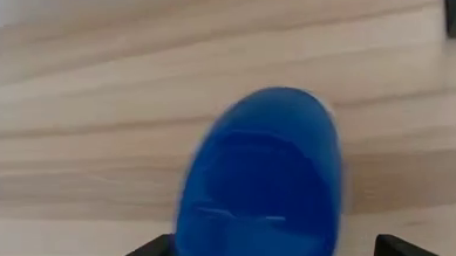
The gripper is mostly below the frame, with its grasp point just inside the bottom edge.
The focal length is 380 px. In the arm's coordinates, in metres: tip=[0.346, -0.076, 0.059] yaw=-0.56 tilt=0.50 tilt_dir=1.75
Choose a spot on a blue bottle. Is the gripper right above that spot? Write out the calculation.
Blue bottle: pixel (259, 214)
Going straight down, the gripper lands at: (281, 247)
Offset right in the image ≈ 0.001 m
Offset up in the image ≈ 0.011 m
Image right, in the arm's axes = (cos(yaw), sin(yaw)) = (cos(-0.56), sin(-0.56)) = (0.847, -0.531)
Image up, in the arm's axes = (-sin(yaw), cos(yaw)) = (0.531, 0.847)
Move = offset right × image right + offset up × image up = 0.001 × (0.847, -0.531) + 0.011 × (0.531, 0.847) = (0.007, 0.009) m
Target = tip + move = (0.346, -0.076) + (0.007, 0.009) = (0.353, -0.067) m
Length of the move = √(0.007² + 0.009²) = 0.011 m
Lined up (within 0.02 m)? 0.011 < 0.02, so yes
